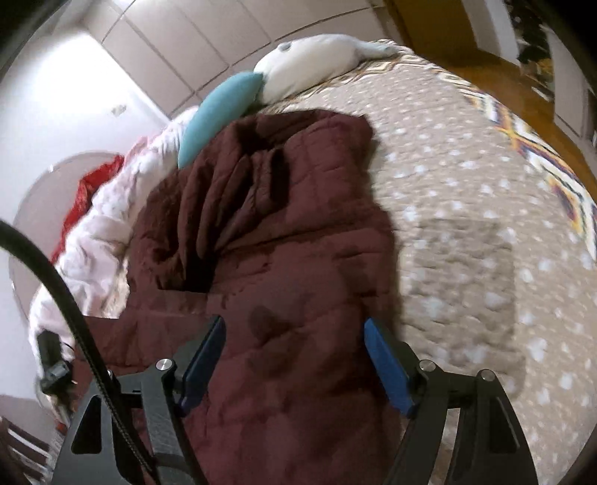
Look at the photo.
> Estimate the camera's range to the white pillow at 313,67. Measure in m. A rough figure will do. Number only.
0.51
> Work out how far the surface at 253,338 is from the camera's viewpoint. Measure in m. A rough figure will do. Number only.
0.15
> What distance is the jacket at 284,231 from the camera at (m)? A rough figure will do. Number only.
0.21
> Quick one: the surface at 335,135 nearer the lens than the surface at 428,182? Reply YES or NO.
NO
> From the camera, how far is the surface at 394,307 (m)? A rough figure will do. Number only.
0.16
> Could you check which is nearer to the camera, the surface at 354,295 or the surface at 375,160?
surface at 354,295
